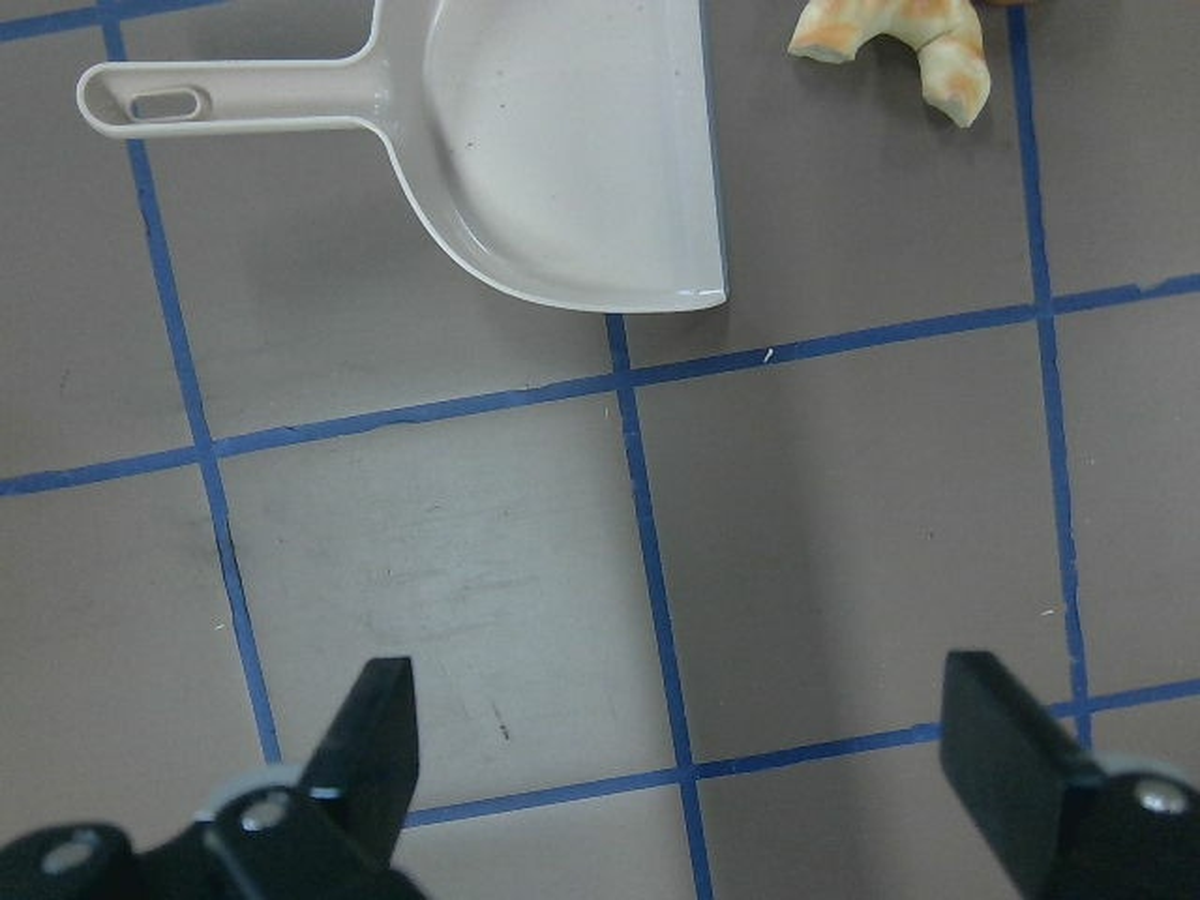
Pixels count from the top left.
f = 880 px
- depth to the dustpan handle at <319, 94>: 40.9 cm
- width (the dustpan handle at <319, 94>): 3.1 cm
